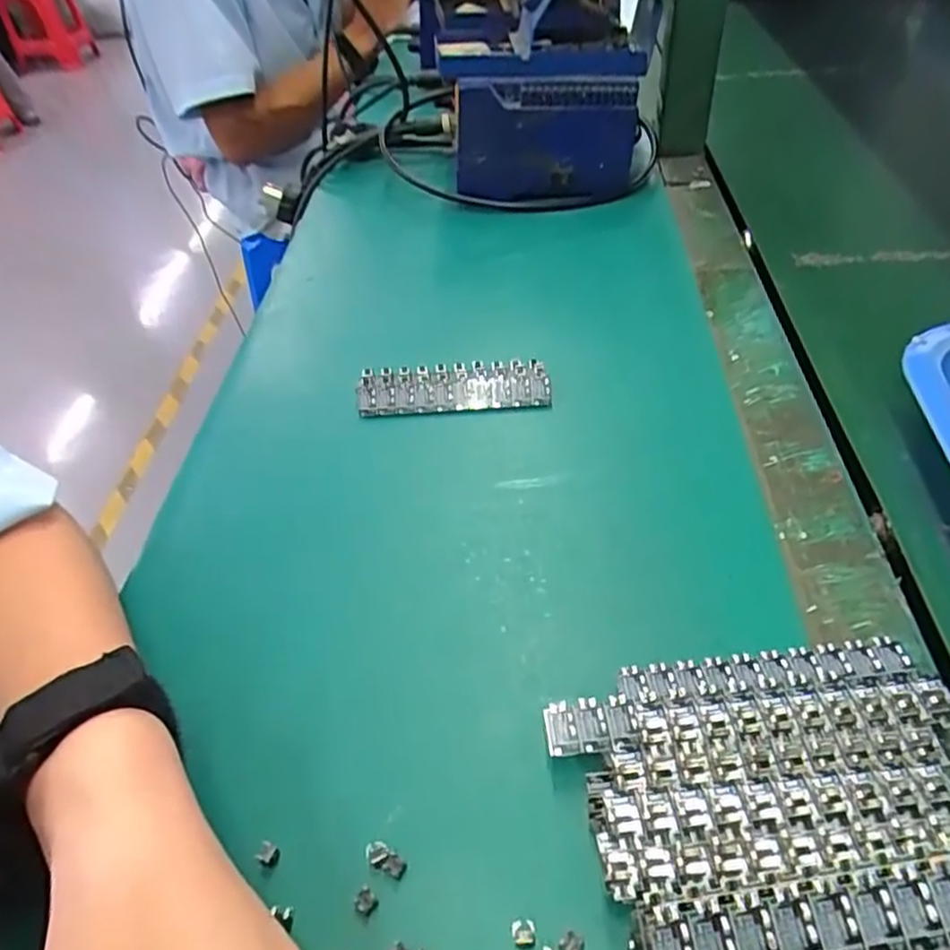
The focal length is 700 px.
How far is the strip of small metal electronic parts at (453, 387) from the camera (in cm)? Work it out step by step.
Edges: (356, 394), (550, 381)
Physical size ≈ 11.2 cm
Size in the image = √((550 - 356)² + (394 - 381)²) = 194 px
Distance = focal length · physical size / size in the image = 700 · 11.2 / 194 = 40.4 cm
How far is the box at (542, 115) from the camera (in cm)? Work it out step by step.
Edges: (439, 64), (644, 64)
Physical size ≈ 16.5 cm
Size in the image = 644 - 439 = 205 px
Distance = focal length · physical size / size in the image = 700 · 16.5 / 205 = 56.3 cm
